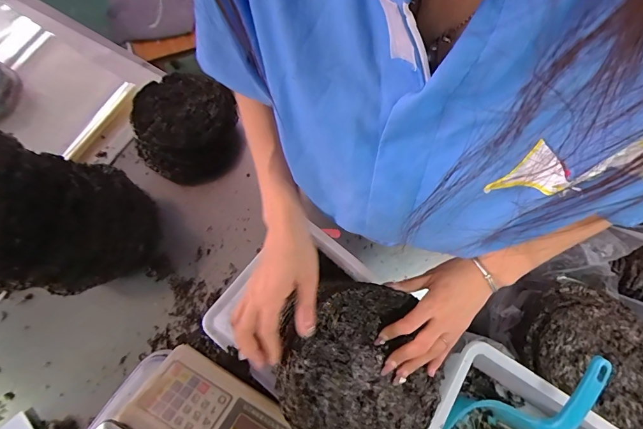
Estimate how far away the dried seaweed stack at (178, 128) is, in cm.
85.9
